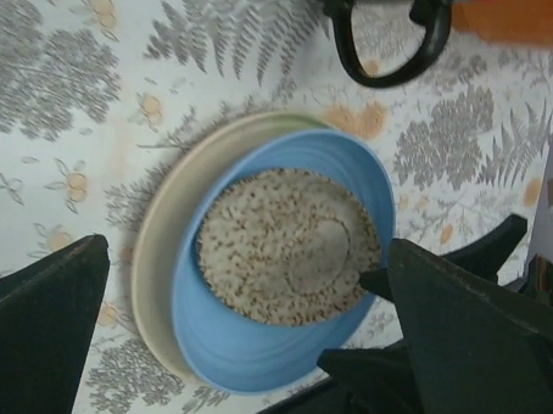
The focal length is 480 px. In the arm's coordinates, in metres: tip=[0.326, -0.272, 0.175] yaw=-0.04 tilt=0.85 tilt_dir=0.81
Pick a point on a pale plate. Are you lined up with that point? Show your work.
Pale plate: pixel (189, 182)
Where the gripper would land if lowered vertically: (86, 163)
Offset right in the image ≈ 0.056 m
Offset up in the image ≈ -0.016 m
Image right, in the arm's axes = (cos(yaw), sin(yaw)) = (cos(-0.04), sin(-0.04)) = (0.999, -0.040)
Image up, in the arm's axes = (-sin(yaw), cos(yaw)) = (0.040, 0.999)
Move = offset right × image right + offset up × image up = 0.056 × (0.999, -0.040) + (-0.016) × (0.040, 0.999) = (0.055, -0.018) m
Goal = tip + move = (0.326, -0.272) + (0.055, -0.018) = (0.381, -0.290) m
Length of the move = √(0.055² + (-0.018)²) = 0.058 m
Lined up (within 0.02 m)? 0.058 ≥ 0.02, so no
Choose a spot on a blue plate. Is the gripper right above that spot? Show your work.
Blue plate: pixel (245, 357)
Where the gripper would land if lowered vertically: (86, 163)
Offset right in the image ≈ 0.096 m
Offset up in the image ≈ -0.155 m
Image right, in the arm's axes = (cos(yaw), sin(yaw)) = (cos(-0.04), sin(-0.04)) = (0.999, -0.040)
Image up, in the arm's axes = (-sin(yaw), cos(yaw)) = (0.040, 0.999)
Move = offset right × image right + offset up × image up = 0.096 × (0.999, -0.040) + (-0.155) × (0.040, 0.999) = (0.090, -0.159) m
Goal = tip + move = (0.326, -0.272) + (0.090, -0.159) = (0.416, -0.431) m
Length of the move = √(0.090² + (-0.159)²) = 0.183 m
Lined up (within 0.02 m)? 0.183 ≥ 0.02, so no
